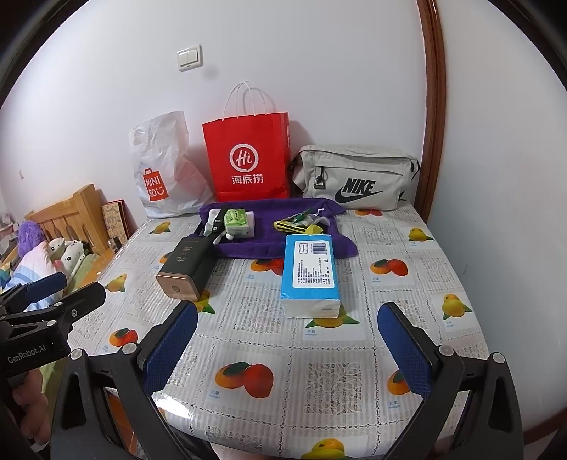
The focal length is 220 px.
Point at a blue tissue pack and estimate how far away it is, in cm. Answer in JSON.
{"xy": [310, 281], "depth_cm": 33.1}
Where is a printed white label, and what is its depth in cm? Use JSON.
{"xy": [312, 256], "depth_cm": 37.6}
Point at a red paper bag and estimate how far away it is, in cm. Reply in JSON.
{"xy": [248, 147], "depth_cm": 55.6}
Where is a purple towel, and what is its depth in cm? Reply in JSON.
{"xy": [262, 208], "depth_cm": 61.9}
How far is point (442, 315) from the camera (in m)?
0.306
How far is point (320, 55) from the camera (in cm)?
48.3
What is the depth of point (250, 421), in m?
0.206
